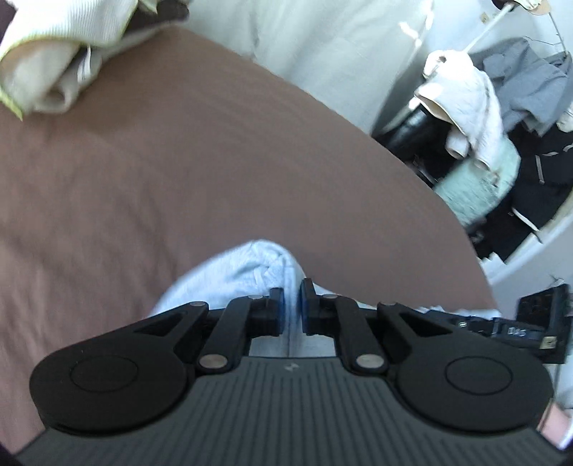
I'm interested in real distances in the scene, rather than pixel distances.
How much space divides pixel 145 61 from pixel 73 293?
0.327 meters

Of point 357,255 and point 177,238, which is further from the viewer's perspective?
point 357,255

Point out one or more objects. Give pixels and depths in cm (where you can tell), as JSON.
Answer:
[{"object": "brown bed sheet", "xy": [178, 161], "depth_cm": 22.6}, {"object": "light blue sweatshirt", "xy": [244, 268]}]

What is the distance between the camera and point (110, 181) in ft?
0.558

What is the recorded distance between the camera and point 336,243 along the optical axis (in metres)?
0.293

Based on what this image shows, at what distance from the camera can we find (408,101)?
39.58 inches

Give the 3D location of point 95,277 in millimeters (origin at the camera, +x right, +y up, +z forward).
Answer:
(-117, -31, 129)

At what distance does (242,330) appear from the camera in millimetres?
78

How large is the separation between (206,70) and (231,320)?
41.0 cm

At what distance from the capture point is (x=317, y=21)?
613 millimetres

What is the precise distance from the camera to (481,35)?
82.9cm

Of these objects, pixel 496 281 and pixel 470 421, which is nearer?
pixel 470 421

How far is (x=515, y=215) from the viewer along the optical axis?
1267mm

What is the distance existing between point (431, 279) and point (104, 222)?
450 millimetres

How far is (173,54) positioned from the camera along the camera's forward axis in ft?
1.111

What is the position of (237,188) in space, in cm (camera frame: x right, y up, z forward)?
(-5.0, 3.6, 25.2)

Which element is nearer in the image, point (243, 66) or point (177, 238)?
point (177, 238)

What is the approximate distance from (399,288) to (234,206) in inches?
9.02
